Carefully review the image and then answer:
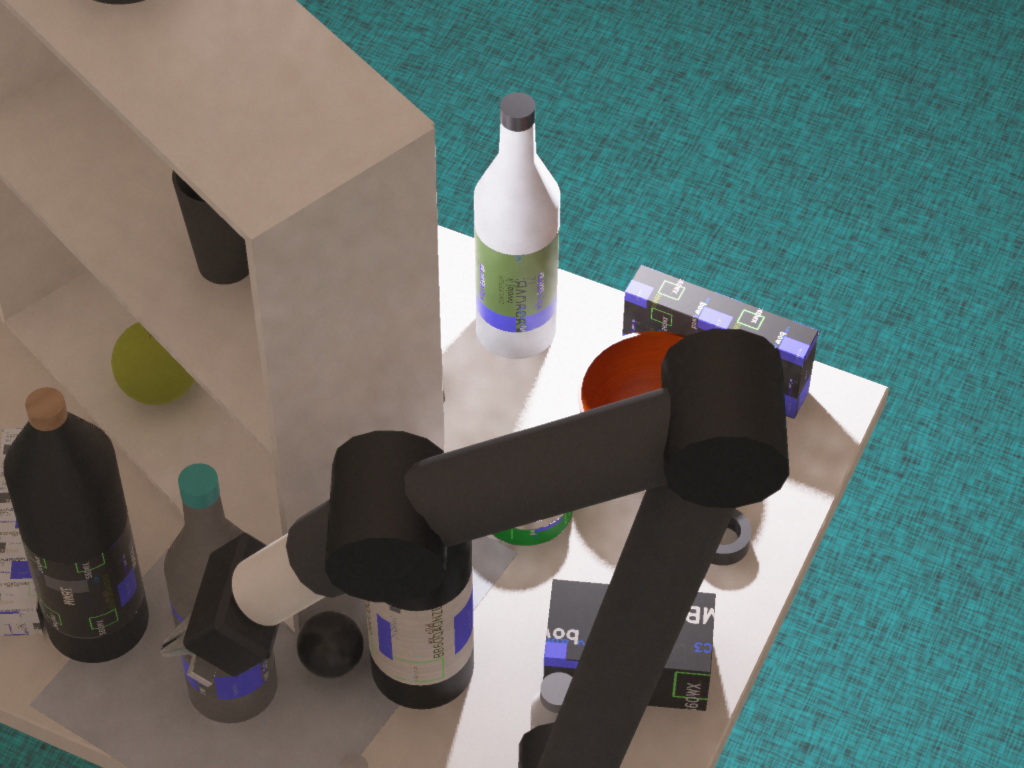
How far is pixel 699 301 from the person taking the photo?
224.3 centimetres

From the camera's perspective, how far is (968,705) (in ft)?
10.065

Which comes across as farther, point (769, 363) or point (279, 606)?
point (279, 606)

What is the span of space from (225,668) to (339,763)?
16.49 inches

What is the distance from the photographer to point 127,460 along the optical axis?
2.247 meters

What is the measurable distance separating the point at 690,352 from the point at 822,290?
1997mm

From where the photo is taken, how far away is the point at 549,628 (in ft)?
6.780

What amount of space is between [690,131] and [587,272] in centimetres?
31.2

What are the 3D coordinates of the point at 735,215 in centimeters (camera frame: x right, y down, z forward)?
(31.9, -24.1, 355.2)

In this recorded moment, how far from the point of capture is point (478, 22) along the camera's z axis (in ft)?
12.422

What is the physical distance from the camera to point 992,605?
315.6 centimetres

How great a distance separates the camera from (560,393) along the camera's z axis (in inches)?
90.33

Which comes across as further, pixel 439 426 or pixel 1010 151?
pixel 1010 151

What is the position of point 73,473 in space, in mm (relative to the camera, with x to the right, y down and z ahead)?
(-339, 69, 1925)

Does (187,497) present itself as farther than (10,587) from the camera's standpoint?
No

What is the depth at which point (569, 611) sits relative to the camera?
2.077 metres

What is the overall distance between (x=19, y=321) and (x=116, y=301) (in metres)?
0.092
